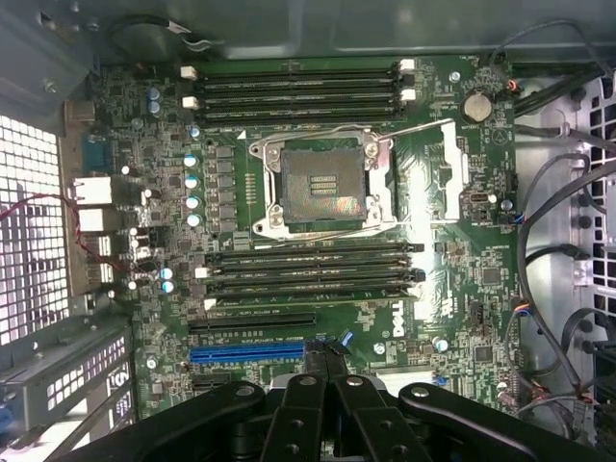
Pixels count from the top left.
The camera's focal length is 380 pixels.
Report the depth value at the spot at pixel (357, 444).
8 centimeters, roughly.
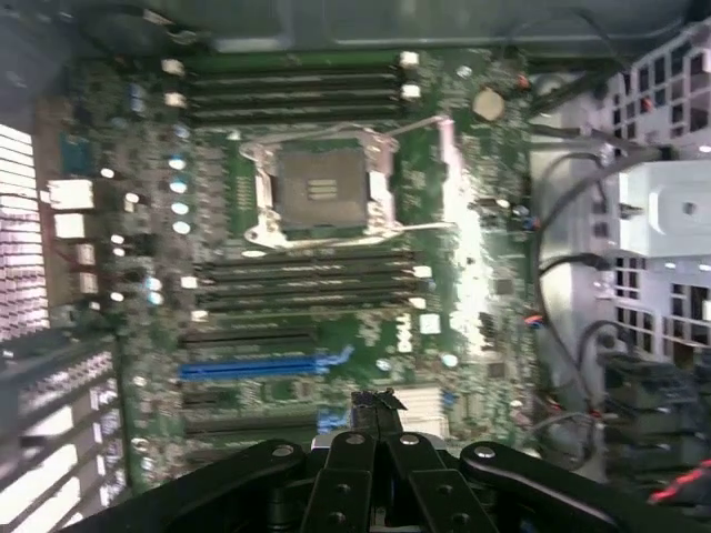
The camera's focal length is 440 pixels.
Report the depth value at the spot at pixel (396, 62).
28 centimeters, roughly.
